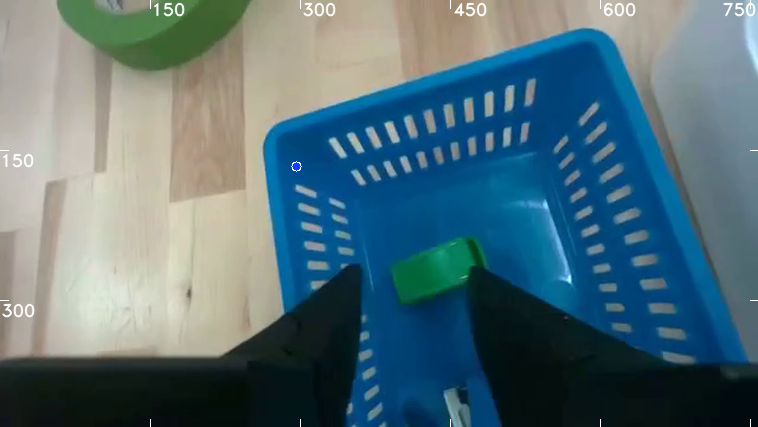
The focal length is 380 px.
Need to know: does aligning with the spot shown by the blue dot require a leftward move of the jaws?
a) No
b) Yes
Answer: b
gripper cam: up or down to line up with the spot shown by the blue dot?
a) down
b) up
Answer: b
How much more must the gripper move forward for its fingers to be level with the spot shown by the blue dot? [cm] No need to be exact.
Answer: 4 centimetres
